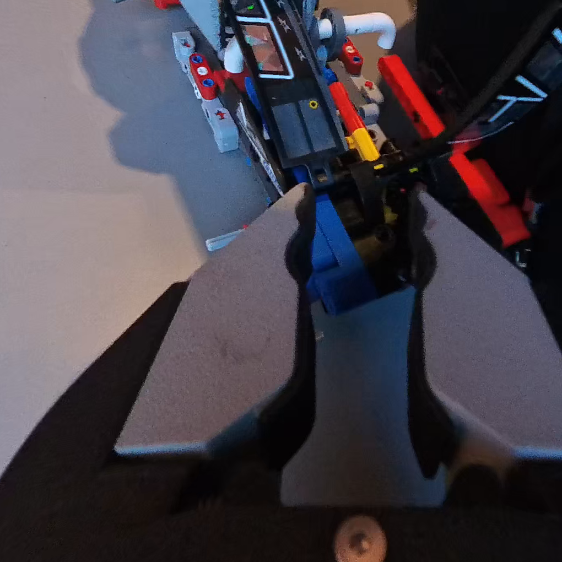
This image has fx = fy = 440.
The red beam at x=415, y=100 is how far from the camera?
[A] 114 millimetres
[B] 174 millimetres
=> B
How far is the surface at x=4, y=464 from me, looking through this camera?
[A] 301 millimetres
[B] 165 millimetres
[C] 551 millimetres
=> B
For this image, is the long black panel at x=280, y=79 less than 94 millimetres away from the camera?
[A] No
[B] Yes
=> A
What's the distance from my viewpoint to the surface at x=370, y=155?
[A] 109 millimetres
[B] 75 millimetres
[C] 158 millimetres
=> C
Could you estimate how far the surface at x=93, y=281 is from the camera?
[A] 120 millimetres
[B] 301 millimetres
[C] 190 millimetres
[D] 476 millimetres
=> C
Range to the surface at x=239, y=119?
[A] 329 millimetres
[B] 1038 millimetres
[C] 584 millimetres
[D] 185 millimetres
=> D
